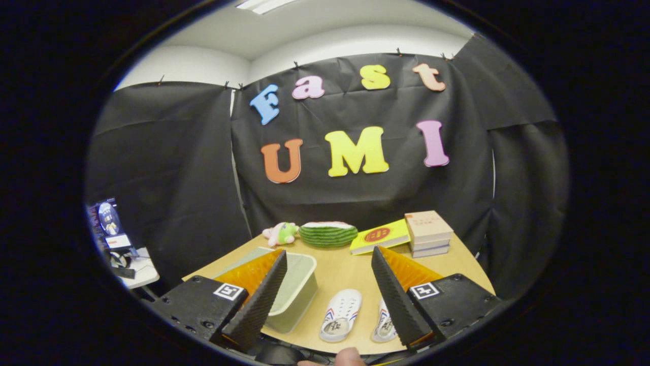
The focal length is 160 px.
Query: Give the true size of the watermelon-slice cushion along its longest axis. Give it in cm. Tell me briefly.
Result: It measures roughly 28.0 centimeters.
